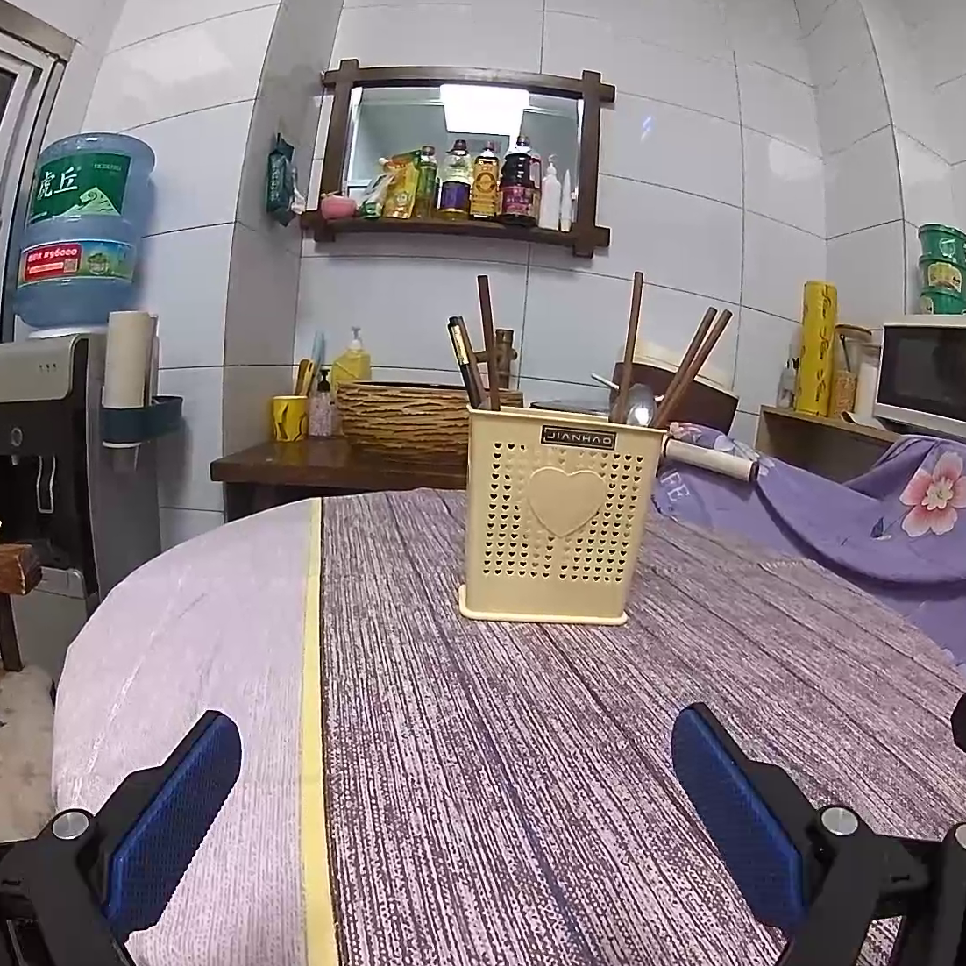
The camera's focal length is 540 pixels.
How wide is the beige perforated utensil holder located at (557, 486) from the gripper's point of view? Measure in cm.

13.1 centimetres.

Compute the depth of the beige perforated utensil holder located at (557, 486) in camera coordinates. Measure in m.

0.371 metres.

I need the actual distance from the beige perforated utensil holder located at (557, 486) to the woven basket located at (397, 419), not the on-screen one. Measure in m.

0.632 metres.

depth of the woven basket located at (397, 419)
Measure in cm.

94.4 centimetres.

